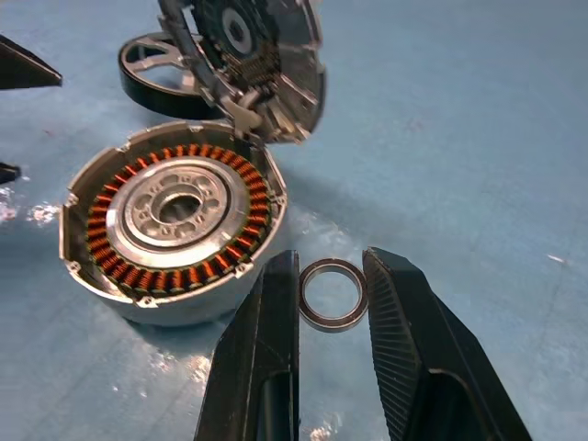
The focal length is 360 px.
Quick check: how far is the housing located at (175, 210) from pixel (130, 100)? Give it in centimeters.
~13.6cm.
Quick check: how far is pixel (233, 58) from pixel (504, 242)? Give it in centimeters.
~15.8cm.
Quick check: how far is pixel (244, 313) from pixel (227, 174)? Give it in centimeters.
~10.9cm.
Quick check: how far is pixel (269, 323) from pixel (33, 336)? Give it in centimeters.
~15.0cm.
